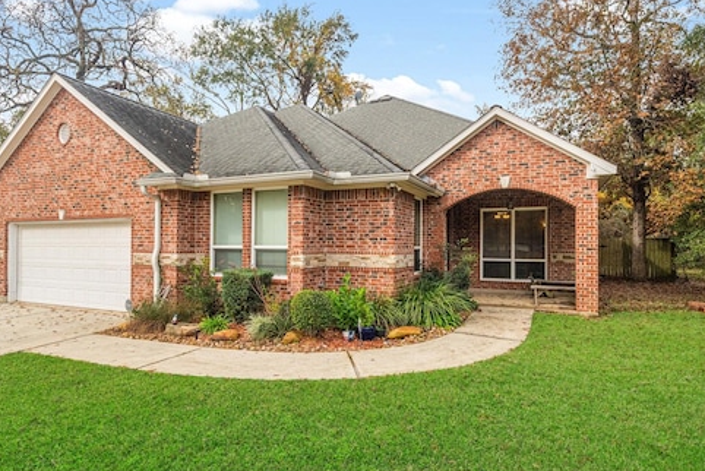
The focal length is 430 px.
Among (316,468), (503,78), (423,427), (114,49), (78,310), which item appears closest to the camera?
(316,468)

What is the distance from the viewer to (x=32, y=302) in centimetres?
1156

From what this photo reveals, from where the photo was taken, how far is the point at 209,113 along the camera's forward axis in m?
25.7

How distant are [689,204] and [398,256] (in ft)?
33.4

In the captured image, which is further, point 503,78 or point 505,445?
point 503,78

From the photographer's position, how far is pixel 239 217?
373 inches

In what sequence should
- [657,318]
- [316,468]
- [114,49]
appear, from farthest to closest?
[114,49], [657,318], [316,468]

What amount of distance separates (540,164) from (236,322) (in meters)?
7.41

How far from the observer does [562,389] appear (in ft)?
15.7

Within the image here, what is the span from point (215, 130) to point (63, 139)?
3708mm

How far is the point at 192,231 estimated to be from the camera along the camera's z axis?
9.67 metres

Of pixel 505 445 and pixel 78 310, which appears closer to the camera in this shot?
pixel 505 445

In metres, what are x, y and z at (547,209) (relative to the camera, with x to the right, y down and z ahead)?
(5.82, -0.76, 12.70)

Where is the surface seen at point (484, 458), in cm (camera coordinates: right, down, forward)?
(103, 174, 331)

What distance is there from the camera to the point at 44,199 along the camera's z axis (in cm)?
1114

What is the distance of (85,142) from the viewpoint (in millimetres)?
10534

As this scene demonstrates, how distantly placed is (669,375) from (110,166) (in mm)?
11372

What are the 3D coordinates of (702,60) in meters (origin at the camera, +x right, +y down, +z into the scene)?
(10.76, -5.36, 13.07)

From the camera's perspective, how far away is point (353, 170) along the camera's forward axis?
9008mm

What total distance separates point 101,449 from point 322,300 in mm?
4274

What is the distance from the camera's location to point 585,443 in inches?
139

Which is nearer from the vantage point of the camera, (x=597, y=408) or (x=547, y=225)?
(x=597, y=408)

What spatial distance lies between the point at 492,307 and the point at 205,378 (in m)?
7.22
